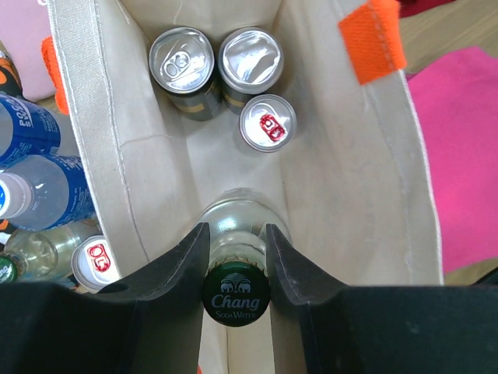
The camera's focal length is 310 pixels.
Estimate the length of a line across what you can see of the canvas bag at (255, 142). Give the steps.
True size ≈ 18.1 cm
Endpoints: (78, 142), (422, 142)
Size in the image = 422 - 78 = 344 px
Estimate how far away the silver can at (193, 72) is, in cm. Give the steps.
True size ≈ 5.0 cm
Endpoints: (156, 80), (215, 69)
Size in the image = √((215 - 156)² + (80 - 69)²) = 60 px
Distance = focal length × true size / size in the image = 310 × 5.0 / 60 = 25.8 cm
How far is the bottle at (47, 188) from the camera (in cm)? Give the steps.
True size ≈ 5.9 cm
Endpoints: (47, 155), (47, 229)
Size in the image = 229 - 155 = 74 px
Distance = focal length × true size / size in the image = 310 × 5.9 / 74 = 24.7 cm
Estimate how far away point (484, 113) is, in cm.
40.3
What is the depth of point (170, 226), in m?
0.225
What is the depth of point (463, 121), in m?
0.402
